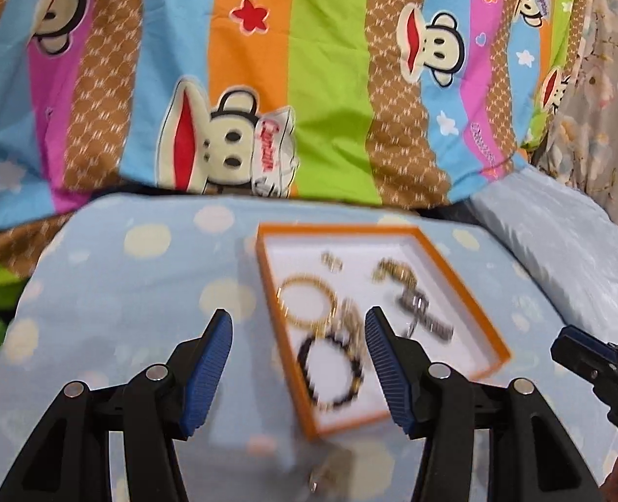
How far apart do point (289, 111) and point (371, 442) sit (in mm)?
434

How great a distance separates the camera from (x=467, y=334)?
28.7cm

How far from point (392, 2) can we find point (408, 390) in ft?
2.141

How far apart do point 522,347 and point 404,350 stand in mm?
307

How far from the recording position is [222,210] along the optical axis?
1.155ft

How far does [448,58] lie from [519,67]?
348 mm

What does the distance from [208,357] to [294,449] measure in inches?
5.19

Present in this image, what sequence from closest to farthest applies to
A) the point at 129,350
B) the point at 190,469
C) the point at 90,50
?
the point at 190,469 → the point at 129,350 → the point at 90,50

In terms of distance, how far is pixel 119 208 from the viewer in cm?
31.3

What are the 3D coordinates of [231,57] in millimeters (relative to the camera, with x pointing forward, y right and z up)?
(362, -110, 280)

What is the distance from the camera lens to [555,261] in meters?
0.396

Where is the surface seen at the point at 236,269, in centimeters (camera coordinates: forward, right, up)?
(28.7, -7.0, -1.9)

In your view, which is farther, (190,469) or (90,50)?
(90,50)

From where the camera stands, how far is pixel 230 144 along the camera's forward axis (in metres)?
0.389

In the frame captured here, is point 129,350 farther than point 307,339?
No

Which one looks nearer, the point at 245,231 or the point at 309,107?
the point at 245,231

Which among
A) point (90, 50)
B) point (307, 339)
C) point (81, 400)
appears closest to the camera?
point (81, 400)

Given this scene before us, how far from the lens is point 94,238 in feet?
0.874

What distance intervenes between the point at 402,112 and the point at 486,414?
0.536 metres

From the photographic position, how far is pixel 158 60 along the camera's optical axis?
1.066 feet

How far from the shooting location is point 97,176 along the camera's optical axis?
348 millimetres

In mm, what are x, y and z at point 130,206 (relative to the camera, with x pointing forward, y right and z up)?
(319, -217, 52)

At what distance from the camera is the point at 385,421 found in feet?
0.655
